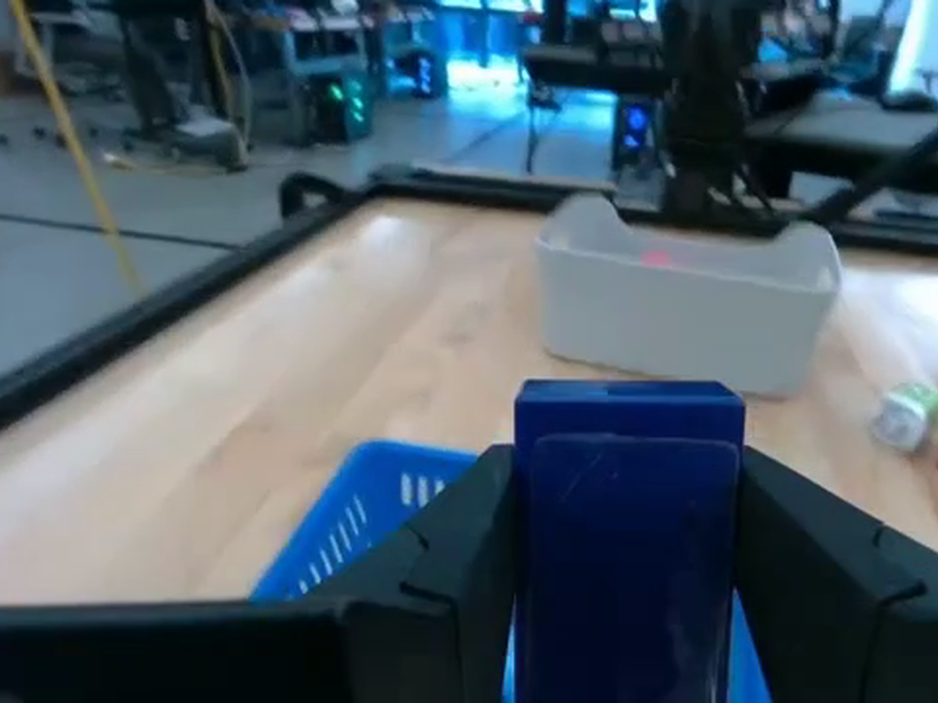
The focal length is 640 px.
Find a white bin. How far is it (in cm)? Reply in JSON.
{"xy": [665, 305], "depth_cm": 40.3}
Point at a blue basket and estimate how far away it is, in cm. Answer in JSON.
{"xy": [391, 477], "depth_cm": 26.3}
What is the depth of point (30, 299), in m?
2.143
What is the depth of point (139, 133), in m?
3.455
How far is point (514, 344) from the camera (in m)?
0.468
